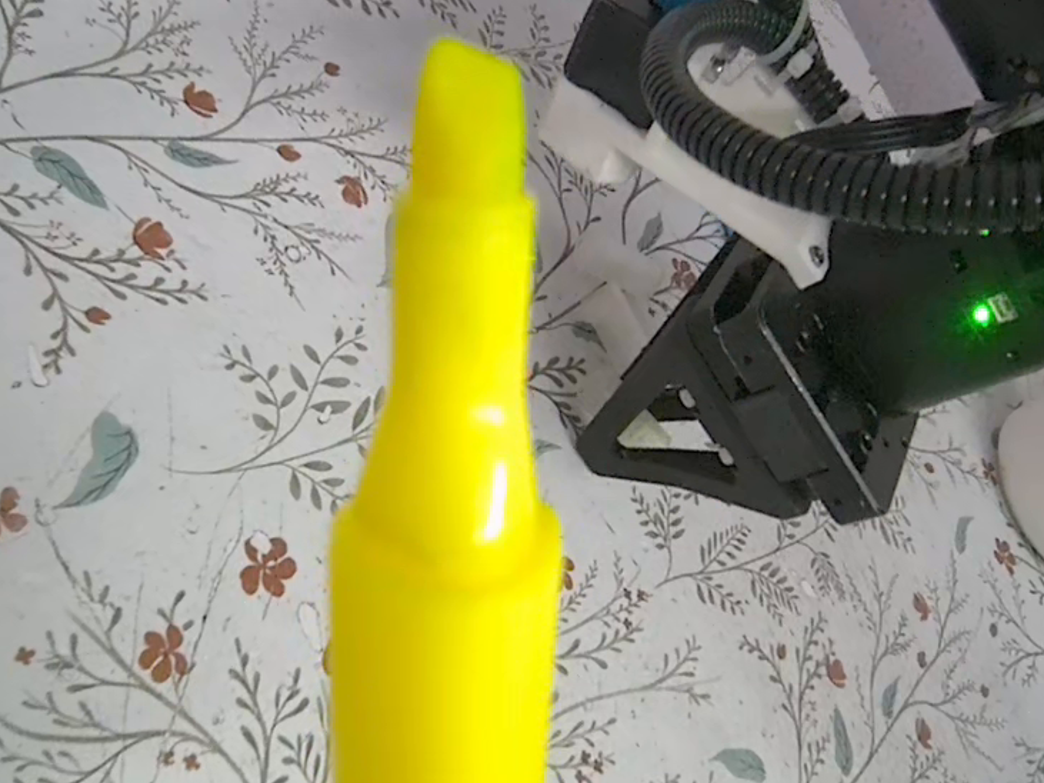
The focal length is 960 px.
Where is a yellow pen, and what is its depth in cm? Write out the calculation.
Position in the image: (443, 627)
Endpoints: (328, 669), (553, 673)
Size in pixels = √((553 − 328)² + (673 − 669)²) = 225 px
Physical size ≈ 1.4 cm
Depth = focal length × physical size / size in pixels = 960 × 1.4 / 225 = 6.0 cm
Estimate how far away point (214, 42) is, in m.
0.296
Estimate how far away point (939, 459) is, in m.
0.470
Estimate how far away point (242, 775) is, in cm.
22.4
